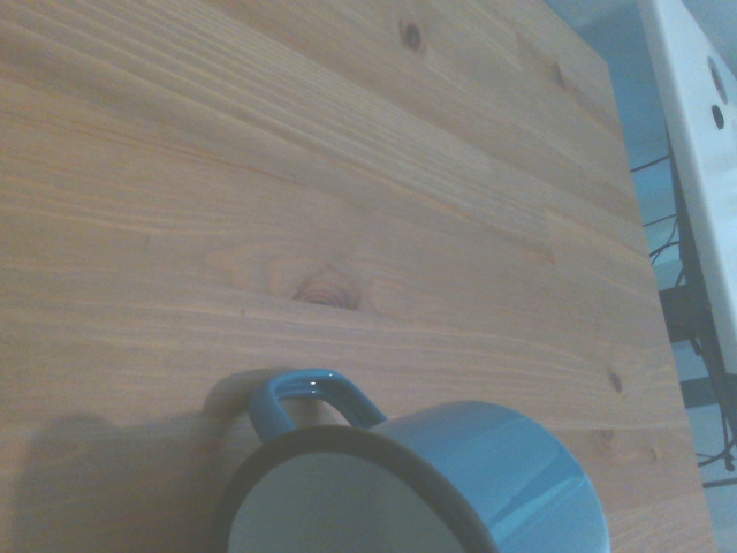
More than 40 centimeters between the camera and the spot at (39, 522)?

No

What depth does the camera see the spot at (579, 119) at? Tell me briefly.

The camera is 53.4 centimeters from the spot at (579, 119).

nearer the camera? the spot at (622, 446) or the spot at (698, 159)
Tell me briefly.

The spot at (622, 446) sits closer.

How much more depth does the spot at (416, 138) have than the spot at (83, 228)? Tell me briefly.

Roughly 14.9 centimeters.

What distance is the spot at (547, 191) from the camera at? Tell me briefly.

That's 44.8 centimeters.

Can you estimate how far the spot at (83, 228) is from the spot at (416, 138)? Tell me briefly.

Roughly 18.9 centimeters in a straight line.

